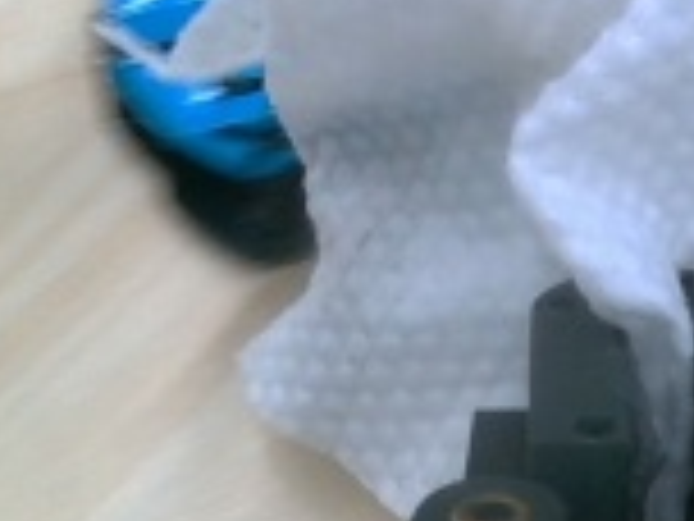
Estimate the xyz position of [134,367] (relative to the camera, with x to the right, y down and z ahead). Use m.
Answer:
(-0.028, 0.015, 0.142)

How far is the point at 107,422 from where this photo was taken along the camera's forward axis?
139 mm

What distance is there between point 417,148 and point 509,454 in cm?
3.4

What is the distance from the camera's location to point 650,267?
0.084 meters

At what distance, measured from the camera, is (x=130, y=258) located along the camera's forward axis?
15.0 centimetres

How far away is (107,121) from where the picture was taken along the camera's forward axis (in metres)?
0.162

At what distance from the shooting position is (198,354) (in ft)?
0.469

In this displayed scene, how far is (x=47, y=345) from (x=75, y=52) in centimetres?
5.0

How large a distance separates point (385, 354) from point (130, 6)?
0.237ft

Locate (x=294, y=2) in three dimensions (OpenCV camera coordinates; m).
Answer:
(-0.004, -0.023, 0.091)

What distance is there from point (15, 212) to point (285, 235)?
0.039 m

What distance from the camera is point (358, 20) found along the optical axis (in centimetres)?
9.0

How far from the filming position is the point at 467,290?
0.312 feet

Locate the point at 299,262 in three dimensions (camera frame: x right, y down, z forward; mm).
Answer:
(-6, 0, 149)

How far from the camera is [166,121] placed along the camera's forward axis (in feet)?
0.460

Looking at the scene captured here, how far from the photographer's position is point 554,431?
70mm

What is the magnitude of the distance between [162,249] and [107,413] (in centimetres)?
2.5
